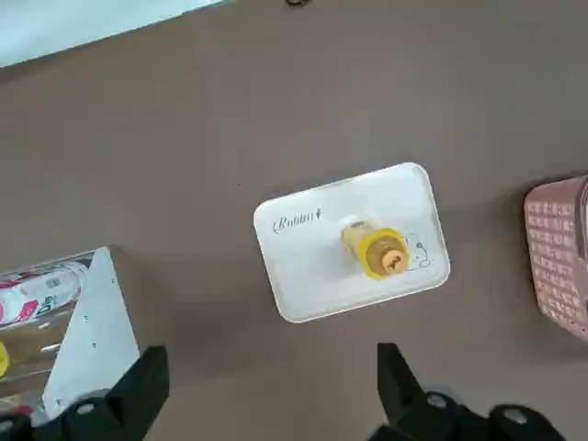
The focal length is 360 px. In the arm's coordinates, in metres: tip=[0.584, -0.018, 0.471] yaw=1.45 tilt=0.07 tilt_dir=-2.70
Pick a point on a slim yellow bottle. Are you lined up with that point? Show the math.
Slim yellow bottle: pixel (380, 250)
Where the gripper would land: (301, 239)
Gap right in the picture ≈ 0.099 m
Gap up in the picture ≈ 0.006 m (as if seen from straight overhead; perspective puts the point's pixel below the landing spot)
Picture right, in the arm's axes = (cos(yaw), sin(yaw)) = (cos(1.45), sin(1.45)) = (0.121, 0.993)
Picture up, in the arm's axes = (-sin(yaw), cos(yaw)) = (-0.993, 0.121)
Move = gap right · picture right + gap up · picture up = 0.099 · (0.121, 0.993) + 0.006 · (-0.993, 0.121) = (0.006, 0.099) m
Target = tip + move = (0.584, -0.018) + (0.006, 0.099) = (0.590, 0.081) m
Distance to move = √(0.006² + 0.099²) = 0.099 m
Lined up (within 0.02 m)? 0.099 ≥ 0.02, so no
